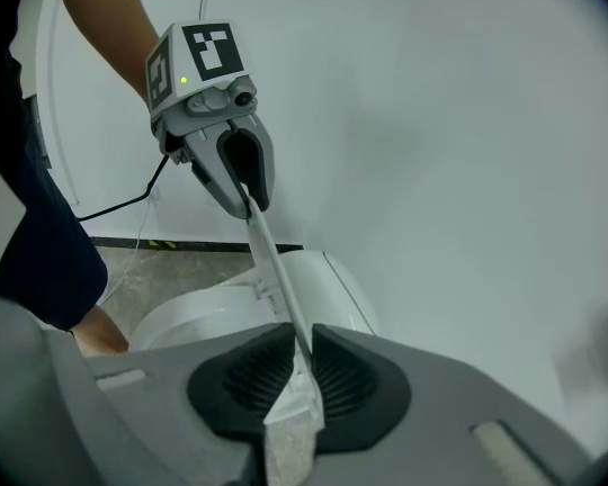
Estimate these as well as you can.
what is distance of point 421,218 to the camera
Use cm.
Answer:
47.4 centimeters
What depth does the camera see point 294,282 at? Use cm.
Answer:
49.2 centimeters
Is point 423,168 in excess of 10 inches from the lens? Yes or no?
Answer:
yes
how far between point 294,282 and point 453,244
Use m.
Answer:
0.468 meters
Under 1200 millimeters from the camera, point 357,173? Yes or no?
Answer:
yes
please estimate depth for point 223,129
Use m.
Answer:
0.136 meters
